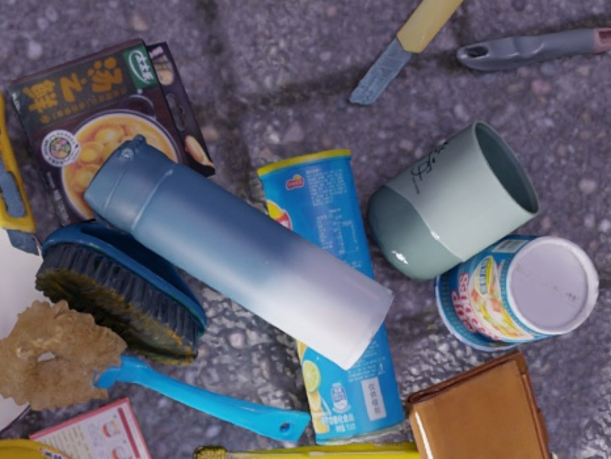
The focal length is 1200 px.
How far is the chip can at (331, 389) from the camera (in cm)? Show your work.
Edges: (301, 155), (361, 440)
True size parallel to the image plane ≈ 21.7 cm
Size in the image = sqrt((361 - 301)^2 + (440 - 155)^2) = 291 px
Distance from the camera = focal length * true size / size in the image = 1200 * 21.7 / 291 = 89.5 cm
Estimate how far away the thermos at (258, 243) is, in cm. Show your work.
Edges: (99, 168), (375, 336)
True size parallel to the image plane ≈ 22.2 cm
Size in the image = sqrt((375 - 99)^2 + (336 - 168)^2) = 323 px
Distance from the camera = focal length * true size / size in the image = 1200 * 22.2 / 323 = 82.5 cm
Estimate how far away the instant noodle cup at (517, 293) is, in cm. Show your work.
Edges: (438, 311), (597, 272)
True size parallel to the image plane ≈ 12.3 cm
Size in the image = sqrt((597 - 438)^2 + (311 - 272)^2) = 164 px
Distance from the camera = focal length * true size / size in the image = 1200 * 12.3 / 164 = 90.0 cm
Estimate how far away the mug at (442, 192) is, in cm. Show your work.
Edges: (379, 249), (519, 160)
True size parallel to the image plane ≈ 12.4 cm
Size in the image = sqrt((519 - 379)^2 + (249 - 160)^2) = 166 px
Distance from the camera = focal length * true size / size in the image = 1200 * 12.4 / 166 = 89.6 cm
